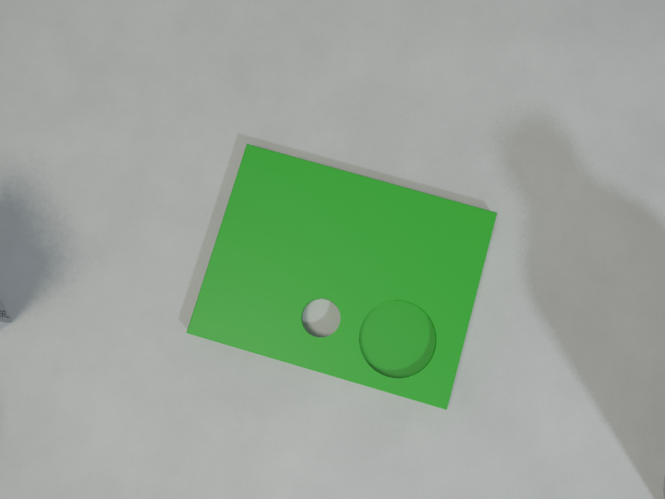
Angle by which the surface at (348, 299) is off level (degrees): 0 degrees
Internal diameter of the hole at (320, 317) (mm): 19 millimetres
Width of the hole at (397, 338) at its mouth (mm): 38 millimetres
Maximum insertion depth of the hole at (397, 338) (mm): 4 millimetres
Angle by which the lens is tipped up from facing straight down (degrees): 8 degrees
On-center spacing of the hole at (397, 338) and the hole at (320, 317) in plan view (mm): 39 millimetres
